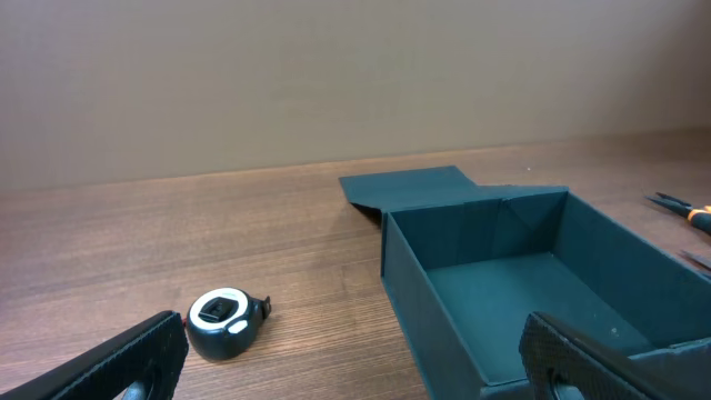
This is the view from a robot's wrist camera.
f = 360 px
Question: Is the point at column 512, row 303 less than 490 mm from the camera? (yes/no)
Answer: yes

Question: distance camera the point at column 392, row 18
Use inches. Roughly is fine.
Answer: 22

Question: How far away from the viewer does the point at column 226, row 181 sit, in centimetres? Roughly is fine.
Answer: 57

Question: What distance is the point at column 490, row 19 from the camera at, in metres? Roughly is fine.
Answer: 0.58

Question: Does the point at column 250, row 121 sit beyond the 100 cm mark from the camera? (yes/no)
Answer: no

